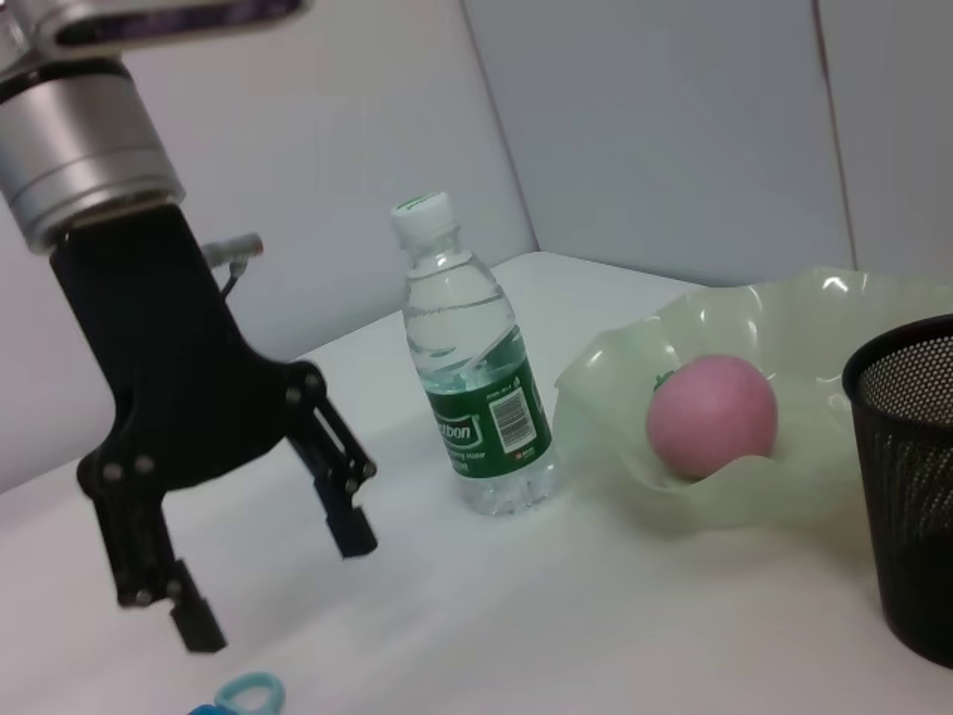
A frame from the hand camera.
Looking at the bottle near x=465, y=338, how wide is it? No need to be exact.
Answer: 58 millimetres
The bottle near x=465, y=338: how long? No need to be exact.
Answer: 178 millimetres
